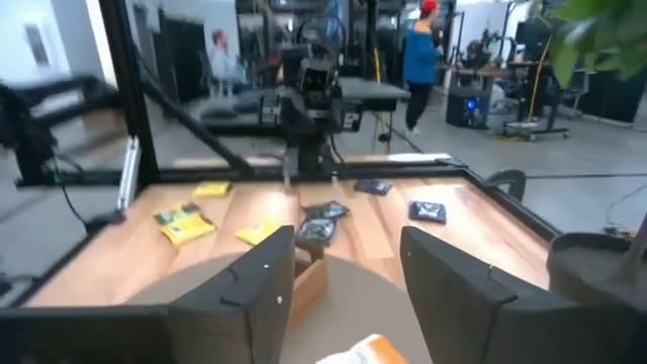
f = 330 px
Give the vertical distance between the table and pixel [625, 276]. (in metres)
0.088m

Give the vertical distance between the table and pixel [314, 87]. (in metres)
0.220m

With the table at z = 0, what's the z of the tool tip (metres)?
0.221m

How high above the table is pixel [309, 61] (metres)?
0.261m

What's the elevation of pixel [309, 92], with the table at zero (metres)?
0.212m

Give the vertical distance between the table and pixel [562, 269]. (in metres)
0.092m

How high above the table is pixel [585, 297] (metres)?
0.082m

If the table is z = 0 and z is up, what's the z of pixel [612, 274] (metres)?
0.082m

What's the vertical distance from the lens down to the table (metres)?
0.280m

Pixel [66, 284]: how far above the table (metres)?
0.000m

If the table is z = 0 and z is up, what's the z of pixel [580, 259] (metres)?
0.084m

